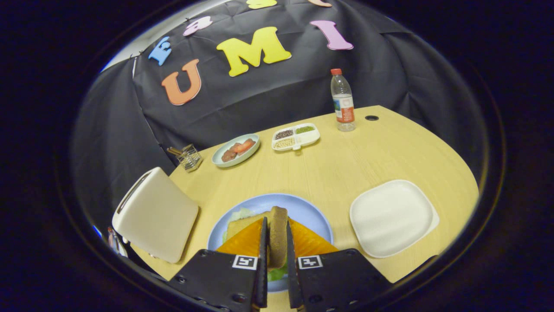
How far off is the wooden table seen at (346, 164) from whoever took this picture?
1) 0.121 m
2) 0.299 m
3) 0.077 m
4) 0.190 m
Answer: 2
How far off is the blue plate seen at (303, 212) from whoever took this picture?
1) 0.212 m
2) 0.129 m
3) 0.079 m
Answer: 1
How far off is the spot at (192, 167) from whoever took this picture?
1) 0.325 m
2) 0.818 m
3) 1.299 m
4) 0.516 m
Answer: 4
How far off is the spot at (185, 185) from whoever took this picture?
1) 0.216 m
2) 0.430 m
Answer: 2
How far off is the spot at (280, 98) from whoever took this picture?
1) 0.671 m
2) 3.233 m
3) 0.306 m
4) 1.473 m
Answer: 1
